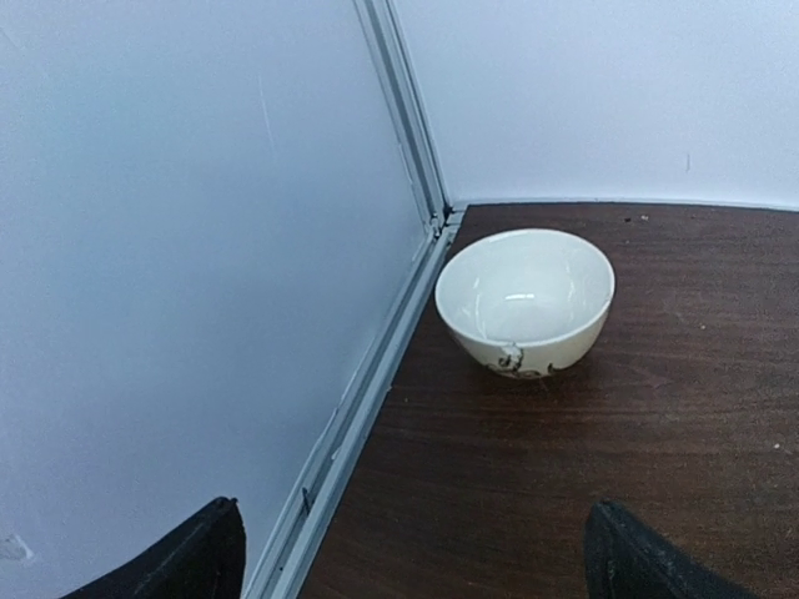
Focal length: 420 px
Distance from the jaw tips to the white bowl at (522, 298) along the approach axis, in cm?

22.2

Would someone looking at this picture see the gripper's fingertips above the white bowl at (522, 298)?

no

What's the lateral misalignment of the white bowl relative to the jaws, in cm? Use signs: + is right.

8.0

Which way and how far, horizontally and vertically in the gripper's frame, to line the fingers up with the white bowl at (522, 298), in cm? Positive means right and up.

(8.0, -3.1)

